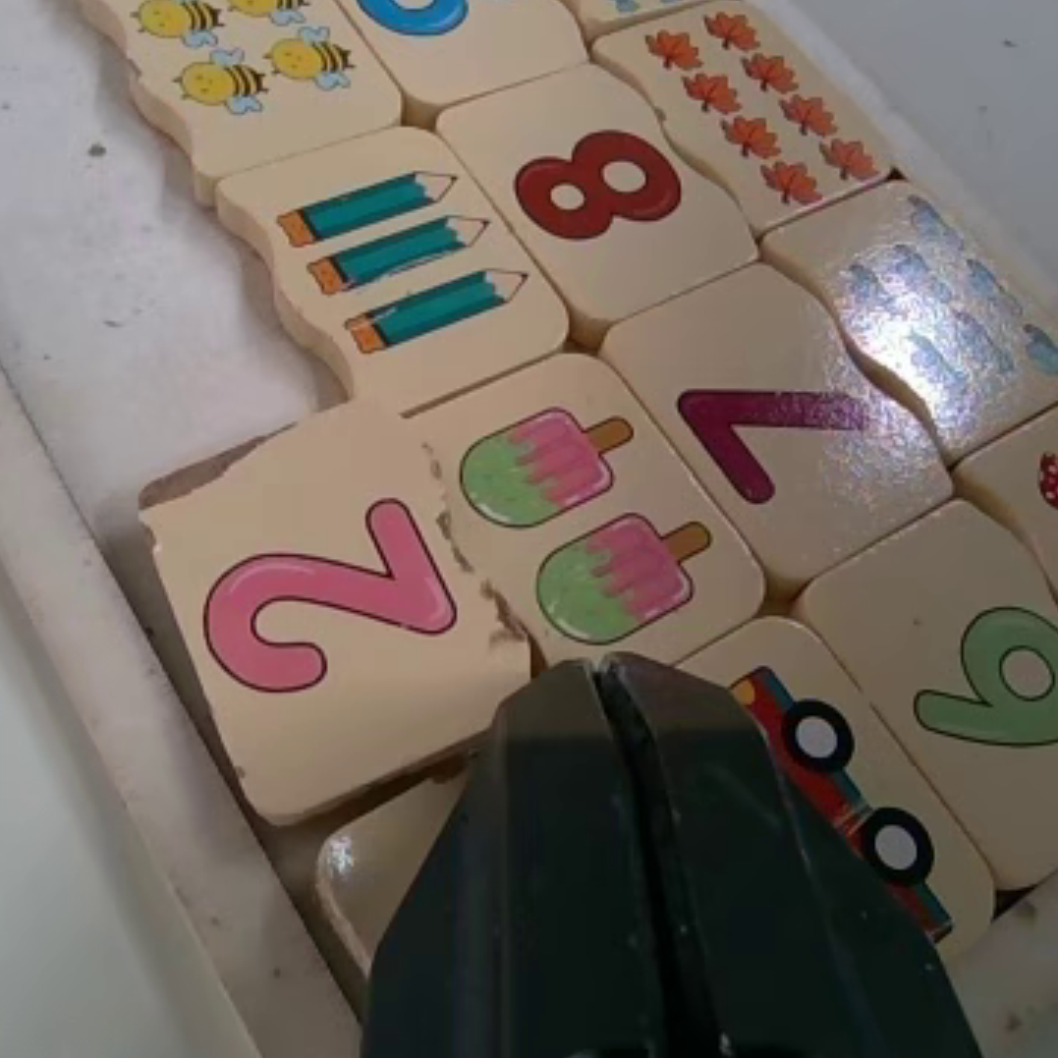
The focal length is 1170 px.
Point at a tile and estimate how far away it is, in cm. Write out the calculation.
Position in the image: (817, 467)
Endpoints: (692, 293), (871, 541)
Span in the image = √((871 - 692)² + (541 - 293)²) = 306 px
Actual span ≈ 3.5 cm
Depth = focal length · actual span / span in the image = 1170 · 3.5 / 306 = 13.4 cm
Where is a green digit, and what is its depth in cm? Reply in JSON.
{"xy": [985, 717], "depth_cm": 11.6}
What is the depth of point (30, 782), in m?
0.101
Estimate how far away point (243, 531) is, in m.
0.111
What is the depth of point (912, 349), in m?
0.136
